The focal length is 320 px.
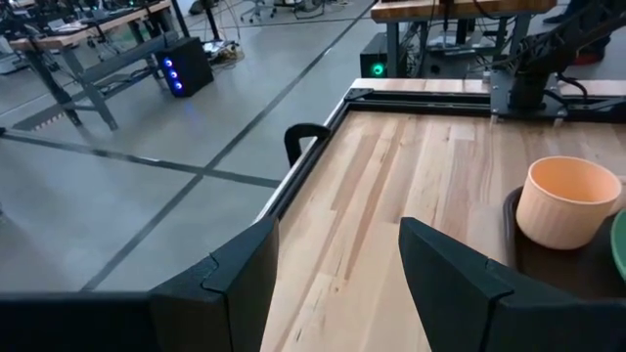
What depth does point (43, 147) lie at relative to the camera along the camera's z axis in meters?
3.026

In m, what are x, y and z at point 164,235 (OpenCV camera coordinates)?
(-0.868, 0.326, 1.822)

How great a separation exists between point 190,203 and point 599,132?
1.956 m

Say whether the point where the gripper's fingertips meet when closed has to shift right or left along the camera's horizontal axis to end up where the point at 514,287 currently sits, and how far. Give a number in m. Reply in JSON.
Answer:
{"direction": "right", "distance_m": 0.029}

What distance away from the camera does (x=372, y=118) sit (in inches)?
28.29

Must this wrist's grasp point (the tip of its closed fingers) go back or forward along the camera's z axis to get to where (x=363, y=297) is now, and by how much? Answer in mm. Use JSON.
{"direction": "forward", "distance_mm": 285}

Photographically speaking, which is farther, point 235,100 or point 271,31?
point 271,31

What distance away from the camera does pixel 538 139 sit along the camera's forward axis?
56.8 cm

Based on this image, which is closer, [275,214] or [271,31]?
[275,214]

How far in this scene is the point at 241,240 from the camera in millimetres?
86

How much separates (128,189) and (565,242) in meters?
2.488

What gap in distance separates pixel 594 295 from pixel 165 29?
412.8cm

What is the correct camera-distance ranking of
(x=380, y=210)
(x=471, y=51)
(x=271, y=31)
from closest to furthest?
(x=380, y=210) → (x=471, y=51) → (x=271, y=31)

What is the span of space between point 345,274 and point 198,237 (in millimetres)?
1521

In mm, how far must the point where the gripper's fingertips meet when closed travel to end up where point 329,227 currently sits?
387

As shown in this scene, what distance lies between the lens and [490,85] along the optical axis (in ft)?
2.285

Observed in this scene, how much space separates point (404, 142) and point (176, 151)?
2332mm

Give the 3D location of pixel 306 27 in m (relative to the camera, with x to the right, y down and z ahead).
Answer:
(-0.126, -2.242, 4.691)

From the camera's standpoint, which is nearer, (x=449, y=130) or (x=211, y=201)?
(x=449, y=130)

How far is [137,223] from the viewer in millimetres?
1944

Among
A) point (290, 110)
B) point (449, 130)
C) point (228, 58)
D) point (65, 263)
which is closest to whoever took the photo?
point (449, 130)

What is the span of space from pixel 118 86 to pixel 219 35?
6.269 feet

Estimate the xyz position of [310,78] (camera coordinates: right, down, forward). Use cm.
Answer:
(-4.6, -101.4, 321.2)

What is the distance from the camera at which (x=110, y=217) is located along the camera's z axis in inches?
80.04

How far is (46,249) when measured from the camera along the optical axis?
189.0 centimetres

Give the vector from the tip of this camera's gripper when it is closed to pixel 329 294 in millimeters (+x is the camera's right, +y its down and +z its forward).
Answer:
(8, 129, 295)

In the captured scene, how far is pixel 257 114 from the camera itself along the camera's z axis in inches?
110.74
